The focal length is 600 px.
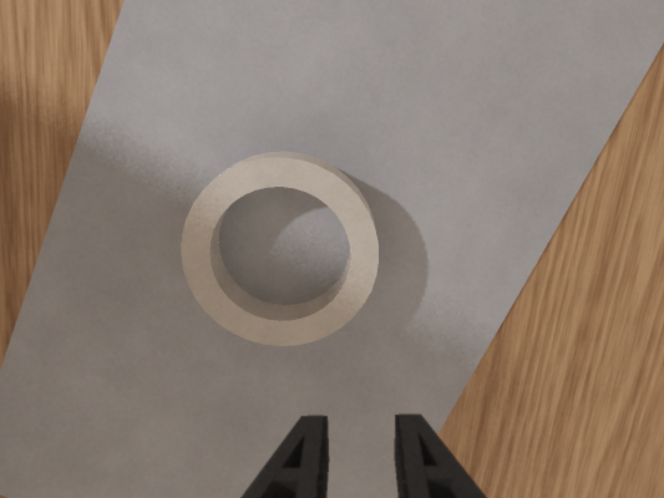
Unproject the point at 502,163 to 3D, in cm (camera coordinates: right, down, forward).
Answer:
(9.6, -4.8, 33.3)

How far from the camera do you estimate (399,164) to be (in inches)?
13.18

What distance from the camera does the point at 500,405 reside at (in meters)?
0.378

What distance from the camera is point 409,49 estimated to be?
12.49 inches

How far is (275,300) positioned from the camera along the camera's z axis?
1.180ft

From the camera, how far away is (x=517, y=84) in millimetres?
321

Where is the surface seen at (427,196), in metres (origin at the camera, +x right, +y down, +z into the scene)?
(0.055, -0.030, 0.339)

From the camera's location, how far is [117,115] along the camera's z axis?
0.331 m

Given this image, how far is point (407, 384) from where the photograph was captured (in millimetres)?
373

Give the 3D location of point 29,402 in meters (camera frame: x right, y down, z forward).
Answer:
(-0.188, 0.096, 0.383)

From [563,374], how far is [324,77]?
0.759 feet

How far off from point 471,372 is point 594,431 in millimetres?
93

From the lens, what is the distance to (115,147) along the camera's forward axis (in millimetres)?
336

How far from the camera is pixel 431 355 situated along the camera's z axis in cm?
36.8
